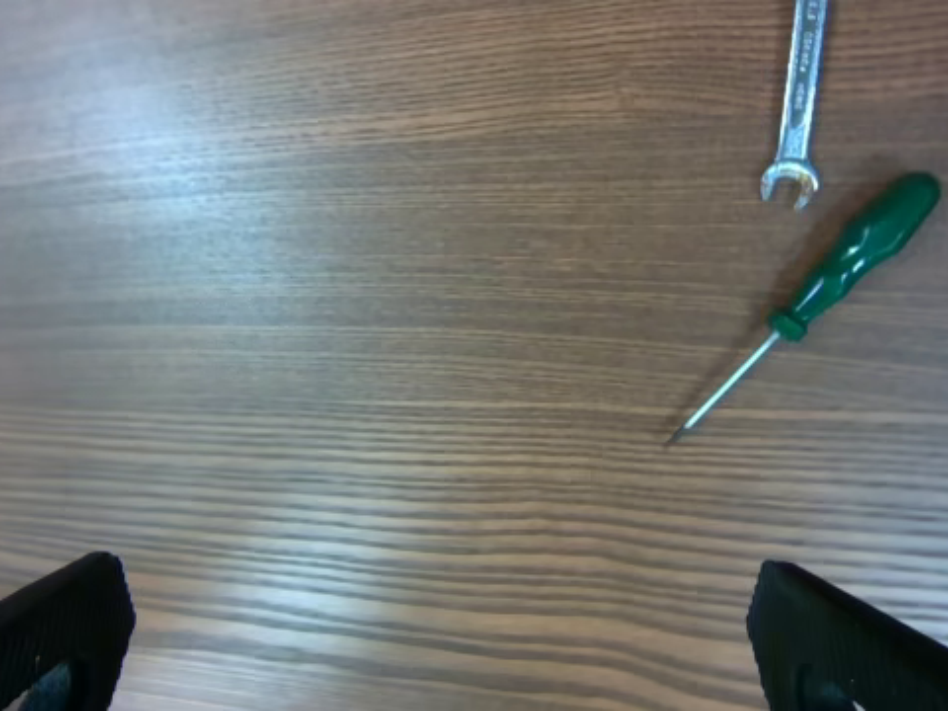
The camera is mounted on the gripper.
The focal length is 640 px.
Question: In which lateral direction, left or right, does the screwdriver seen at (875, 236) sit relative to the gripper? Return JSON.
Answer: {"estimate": "right"}

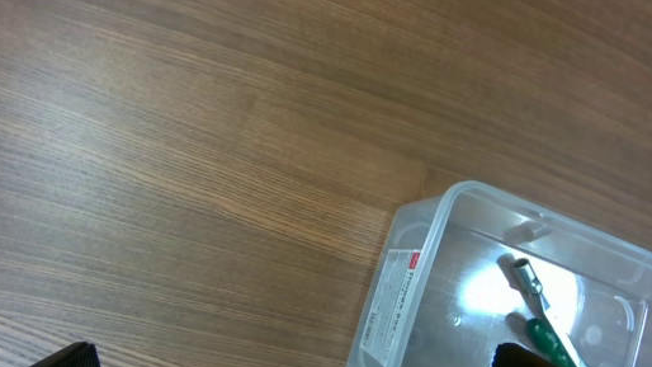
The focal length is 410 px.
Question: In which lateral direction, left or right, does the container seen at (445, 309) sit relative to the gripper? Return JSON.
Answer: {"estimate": "right"}

